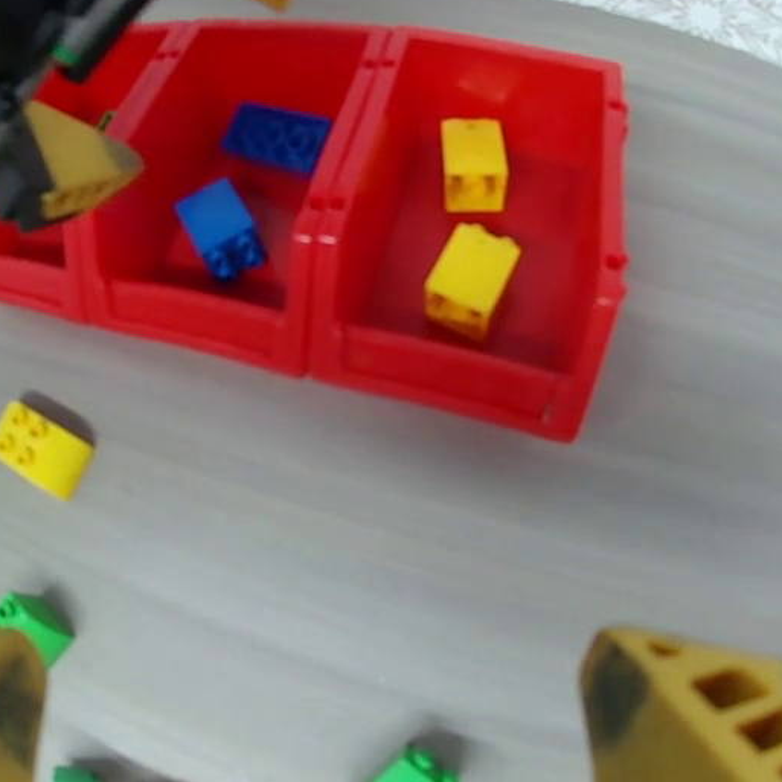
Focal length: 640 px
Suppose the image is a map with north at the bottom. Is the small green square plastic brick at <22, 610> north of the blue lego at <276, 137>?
yes
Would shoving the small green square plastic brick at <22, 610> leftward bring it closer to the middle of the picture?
no
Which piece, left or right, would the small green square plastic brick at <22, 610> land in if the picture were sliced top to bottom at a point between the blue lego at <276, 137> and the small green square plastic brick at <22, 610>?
left
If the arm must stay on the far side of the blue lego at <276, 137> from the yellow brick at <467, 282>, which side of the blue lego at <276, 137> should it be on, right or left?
left
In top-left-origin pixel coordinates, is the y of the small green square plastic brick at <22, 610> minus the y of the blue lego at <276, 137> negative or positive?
positive
